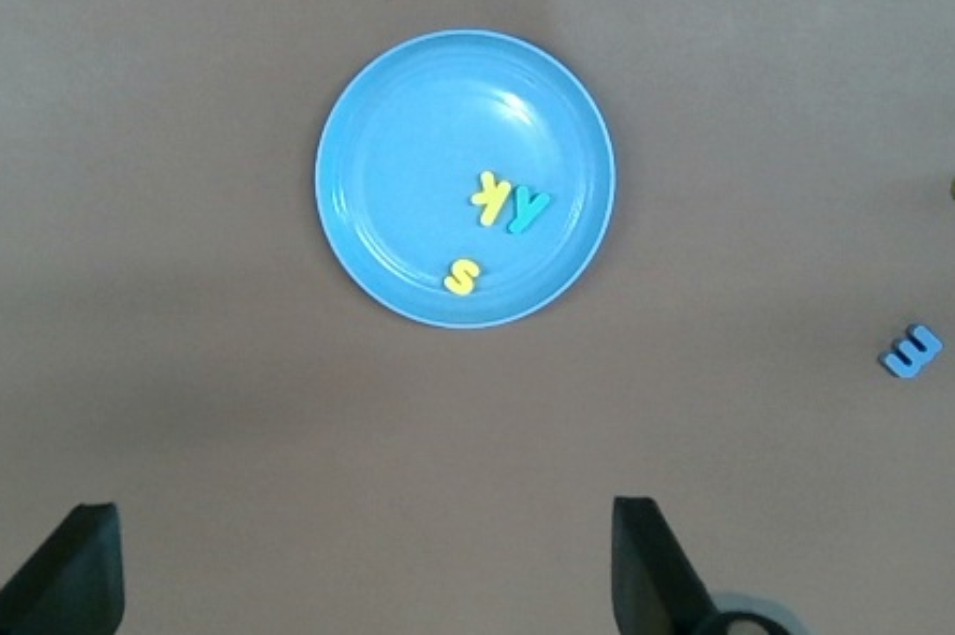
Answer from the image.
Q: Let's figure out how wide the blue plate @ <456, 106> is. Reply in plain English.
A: Side to side, the width of the blue plate @ <456, 106> is about 19.7 cm.
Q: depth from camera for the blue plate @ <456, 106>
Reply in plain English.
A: The range from the camera to the blue plate @ <456, 106> is 56.1 cm.
